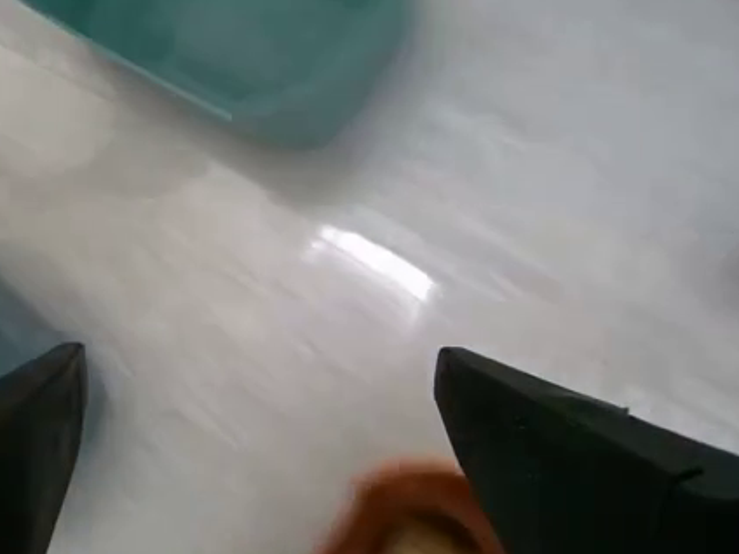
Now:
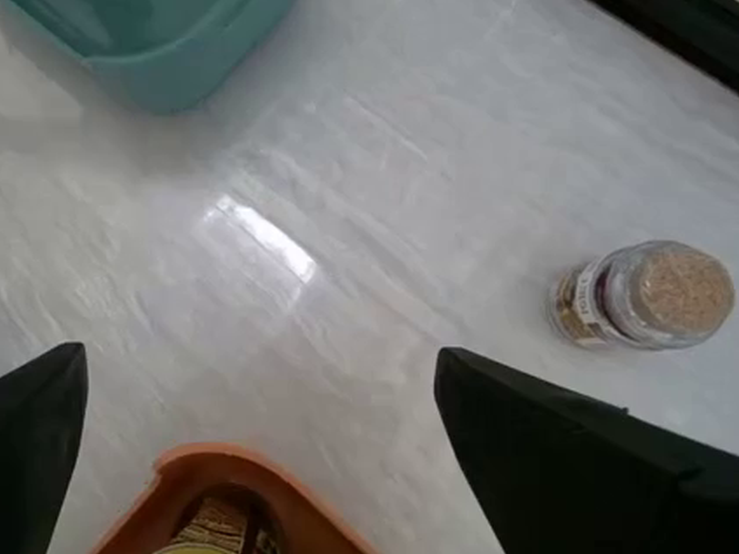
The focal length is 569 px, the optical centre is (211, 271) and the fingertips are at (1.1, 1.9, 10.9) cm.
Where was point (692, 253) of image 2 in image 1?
out of view
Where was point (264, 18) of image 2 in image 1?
[382, 44]
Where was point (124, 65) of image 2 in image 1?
[260, 109]
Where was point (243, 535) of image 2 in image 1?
out of view
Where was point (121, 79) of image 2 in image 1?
[258, 122]
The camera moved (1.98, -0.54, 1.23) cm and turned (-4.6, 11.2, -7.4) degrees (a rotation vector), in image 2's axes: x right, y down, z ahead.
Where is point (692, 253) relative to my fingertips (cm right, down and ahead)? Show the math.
In image 1: out of view, so can't triangulate
Depth ≈ 20.0 cm
Right of the camera ≈ 17.2 cm
Down from the camera ≈ -0.7 cm
From the fingertips = (right, down, depth) − fingertips = (17.2, -0.7, 20.0) − (1.1, 1.9, 10.9) = (16.1, -2.6, 9.1) cm
Would closing now pinch that exact spot? no
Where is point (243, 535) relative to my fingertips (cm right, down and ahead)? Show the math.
In image 1: out of view, so can't triangulate
Depth ≈ 18.4 cm
Right of the camera = (x − centre x) × depth / focal length = (243 − 211) × 18.4 / 569 = 1.0 cm
Down from the camera = (y − centre y) × depth / focal length = (535 − 271) × 18.4 / 569 = 8.5 cm
From the fingertips = (right, down, depth) − fingertips = (1.0, 8.5, 18.4) − (1.1, 1.9, 10.9) = (-0.1, 6.6, 7.5) cm
Would closing now pinch that exact spot? no
